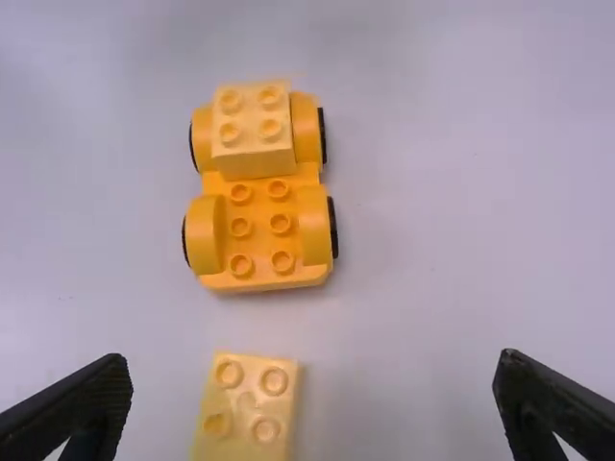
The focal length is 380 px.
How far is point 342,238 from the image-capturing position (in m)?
0.171

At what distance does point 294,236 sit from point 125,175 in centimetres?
10.3

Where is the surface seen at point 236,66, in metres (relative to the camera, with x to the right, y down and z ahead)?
(-0.041, -0.097, 0.216)

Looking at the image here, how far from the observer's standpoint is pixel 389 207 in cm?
17.6

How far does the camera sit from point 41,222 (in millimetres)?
182

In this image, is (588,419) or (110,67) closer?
(588,419)

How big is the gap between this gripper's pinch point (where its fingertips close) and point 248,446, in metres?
0.045

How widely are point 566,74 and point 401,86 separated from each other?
9.0cm

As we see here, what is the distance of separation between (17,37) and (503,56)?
11.62 inches

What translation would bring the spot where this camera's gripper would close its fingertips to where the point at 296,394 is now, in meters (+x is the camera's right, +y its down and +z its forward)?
(-0.005, 0.021, 0.037)

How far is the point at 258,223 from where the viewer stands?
15.0cm

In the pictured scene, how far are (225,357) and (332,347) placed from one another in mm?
44

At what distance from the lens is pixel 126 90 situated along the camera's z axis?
21.4cm

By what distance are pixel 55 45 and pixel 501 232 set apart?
0.912 feet

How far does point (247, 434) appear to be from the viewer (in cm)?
12.1

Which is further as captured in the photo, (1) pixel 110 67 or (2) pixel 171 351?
(1) pixel 110 67

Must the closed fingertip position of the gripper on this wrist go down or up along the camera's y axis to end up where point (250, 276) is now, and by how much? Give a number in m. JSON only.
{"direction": "up", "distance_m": 0.019}

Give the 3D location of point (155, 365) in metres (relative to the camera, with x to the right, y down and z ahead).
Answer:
(-0.063, 0.053, 0.153)

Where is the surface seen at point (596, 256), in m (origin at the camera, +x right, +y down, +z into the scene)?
(0.125, 0.010, 0.162)

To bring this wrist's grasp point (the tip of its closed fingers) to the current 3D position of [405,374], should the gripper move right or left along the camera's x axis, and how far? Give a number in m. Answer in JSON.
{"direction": "right", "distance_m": 0.037}

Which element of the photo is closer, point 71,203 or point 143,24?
point 71,203

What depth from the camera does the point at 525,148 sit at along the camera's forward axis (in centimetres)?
18.5

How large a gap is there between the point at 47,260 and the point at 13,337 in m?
0.035

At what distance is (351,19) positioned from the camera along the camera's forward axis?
8.96 inches

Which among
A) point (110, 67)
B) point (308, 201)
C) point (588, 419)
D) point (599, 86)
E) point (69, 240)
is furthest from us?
point (110, 67)

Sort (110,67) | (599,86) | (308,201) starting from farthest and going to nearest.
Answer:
(110,67)
(599,86)
(308,201)

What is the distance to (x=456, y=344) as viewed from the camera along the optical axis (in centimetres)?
15.0
